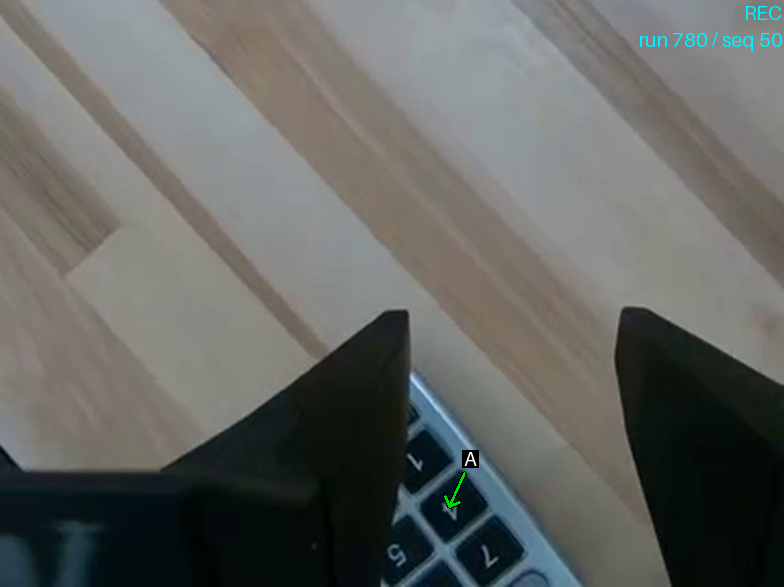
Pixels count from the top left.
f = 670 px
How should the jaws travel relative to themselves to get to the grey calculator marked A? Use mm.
Your fingertips get to the grey calculator marked A if you move the hand 9 millimeters to the left, 98 millimeters down and 64 millimeters forward.

